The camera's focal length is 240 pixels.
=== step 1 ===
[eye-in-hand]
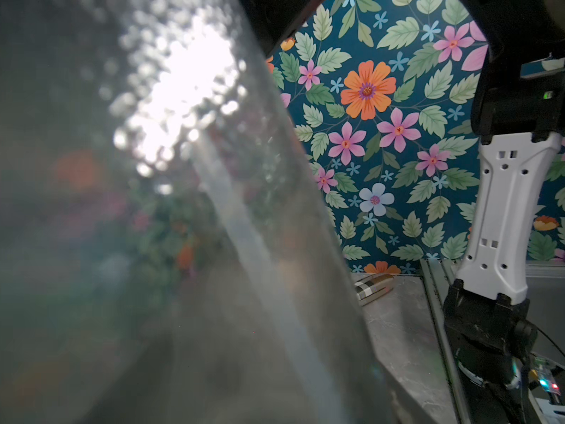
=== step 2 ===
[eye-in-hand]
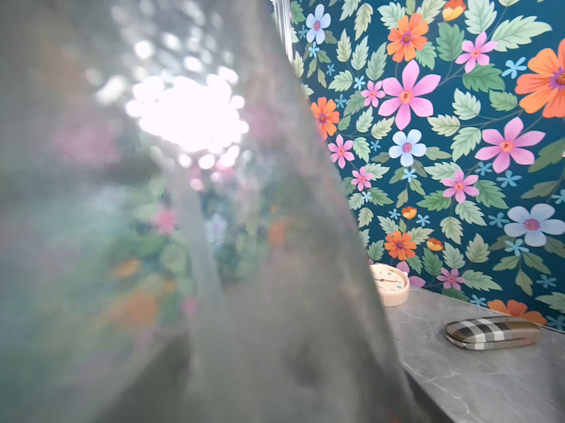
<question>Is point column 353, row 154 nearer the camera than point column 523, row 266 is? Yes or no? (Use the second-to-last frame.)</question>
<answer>No.</answer>
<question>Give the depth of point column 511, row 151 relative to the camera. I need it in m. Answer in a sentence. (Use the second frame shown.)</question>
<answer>Point column 511, row 151 appears at a camera distance of 0.475 m.</answer>
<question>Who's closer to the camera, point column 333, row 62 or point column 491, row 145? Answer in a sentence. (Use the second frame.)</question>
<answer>Comparing point column 333, row 62 with point column 491, row 145, the nearer to the camera is point column 491, row 145.</answer>
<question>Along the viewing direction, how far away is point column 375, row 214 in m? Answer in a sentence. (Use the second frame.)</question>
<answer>The camera sees point column 375, row 214 at a depth of 0.696 m.</answer>
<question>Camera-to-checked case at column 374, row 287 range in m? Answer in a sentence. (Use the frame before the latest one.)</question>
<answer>Along the camera's viewing axis, the checked case at column 374, row 287 is 0.556 m out.</answer>
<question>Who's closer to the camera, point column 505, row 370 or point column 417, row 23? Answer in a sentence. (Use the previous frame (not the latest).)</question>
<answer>For point column 505, row 370 versus point column 417, row 23, closer to the camera is point column 505, row 370.</answer>
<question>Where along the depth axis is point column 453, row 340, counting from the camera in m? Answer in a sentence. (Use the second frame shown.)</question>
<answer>The camera is separated from point column 453, row 340 by 0.445 m.</answer>
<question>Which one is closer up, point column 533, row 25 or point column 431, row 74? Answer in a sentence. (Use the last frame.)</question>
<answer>Measured from the camera, the closer of point column 533, row 25 and point column 431, row 74 is point column 533, row 25.</answer>
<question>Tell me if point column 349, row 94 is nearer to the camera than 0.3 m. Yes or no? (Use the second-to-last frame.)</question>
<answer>No.</answer>
